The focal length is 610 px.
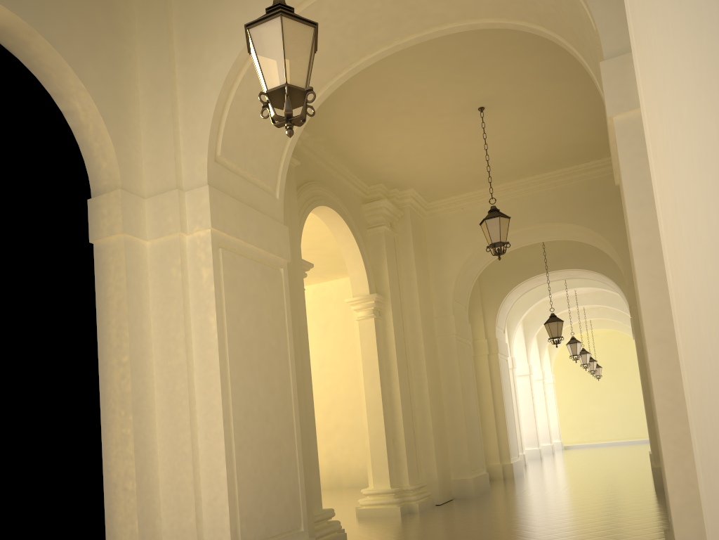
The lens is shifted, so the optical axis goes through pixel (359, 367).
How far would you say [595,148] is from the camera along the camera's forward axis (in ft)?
38.9

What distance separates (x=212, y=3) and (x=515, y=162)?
762 centimetres

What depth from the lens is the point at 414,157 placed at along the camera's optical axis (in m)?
11.6

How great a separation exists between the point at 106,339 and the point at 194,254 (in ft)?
3.81

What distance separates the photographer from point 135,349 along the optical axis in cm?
576

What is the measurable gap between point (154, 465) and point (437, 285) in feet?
30.5

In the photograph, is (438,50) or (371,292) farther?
(371,292)

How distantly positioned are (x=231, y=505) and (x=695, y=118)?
213 inches

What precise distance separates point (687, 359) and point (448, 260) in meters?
12.9

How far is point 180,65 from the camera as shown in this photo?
6.20 m

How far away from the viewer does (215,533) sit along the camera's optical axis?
18.5 feet

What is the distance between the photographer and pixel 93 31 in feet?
19.0

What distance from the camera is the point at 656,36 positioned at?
2.97ft

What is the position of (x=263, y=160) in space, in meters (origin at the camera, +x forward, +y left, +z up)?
(6.82, 1.06, 2.30)

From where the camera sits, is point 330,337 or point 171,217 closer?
point 171,217

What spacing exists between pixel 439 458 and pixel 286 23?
10.2 meters

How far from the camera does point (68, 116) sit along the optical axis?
5.85 metres

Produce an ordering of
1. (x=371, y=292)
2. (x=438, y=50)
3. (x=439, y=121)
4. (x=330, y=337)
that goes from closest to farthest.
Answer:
(x=438, y=50), (x=439, y=121), (x=371, y=292), (x=330, y=337)

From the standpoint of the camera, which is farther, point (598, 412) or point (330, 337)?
point (598, 412)

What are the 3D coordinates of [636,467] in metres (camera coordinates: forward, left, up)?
(17.01, -7.66, -2.75)

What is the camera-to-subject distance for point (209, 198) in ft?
19.3

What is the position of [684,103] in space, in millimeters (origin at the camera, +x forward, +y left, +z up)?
(721, -381, 311)

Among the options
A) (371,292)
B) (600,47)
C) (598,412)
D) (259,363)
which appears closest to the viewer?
(600,47)
